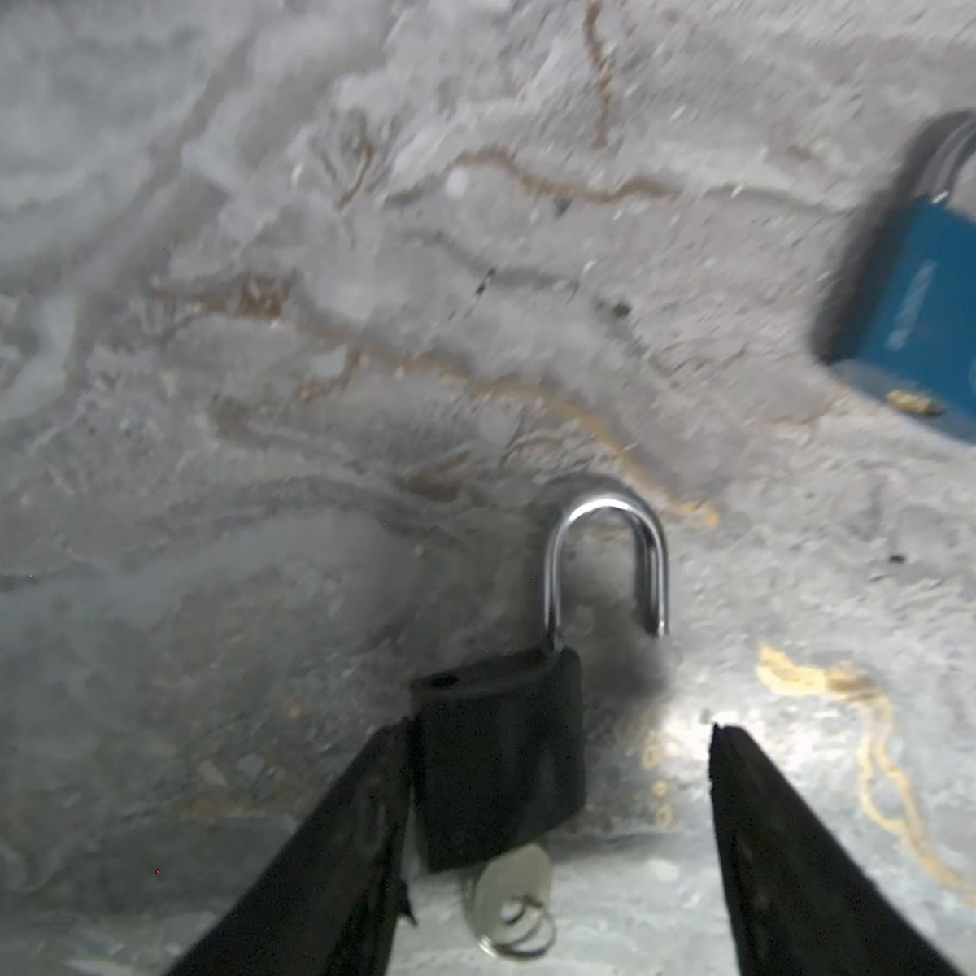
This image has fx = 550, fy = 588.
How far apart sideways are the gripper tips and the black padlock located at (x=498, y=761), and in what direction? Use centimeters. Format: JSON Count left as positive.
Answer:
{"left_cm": 1.0}
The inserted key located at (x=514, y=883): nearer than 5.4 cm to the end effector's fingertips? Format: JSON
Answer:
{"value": true}
